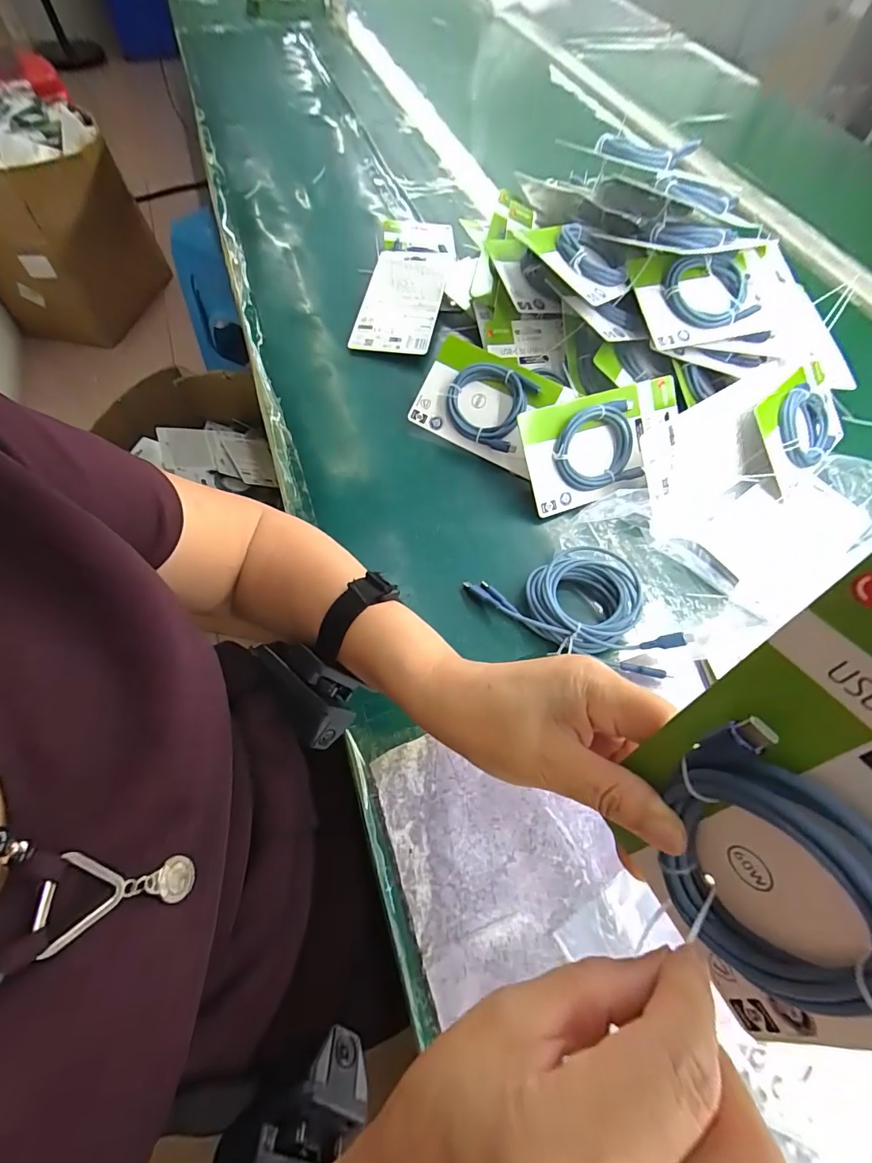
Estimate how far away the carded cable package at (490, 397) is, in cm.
47.5
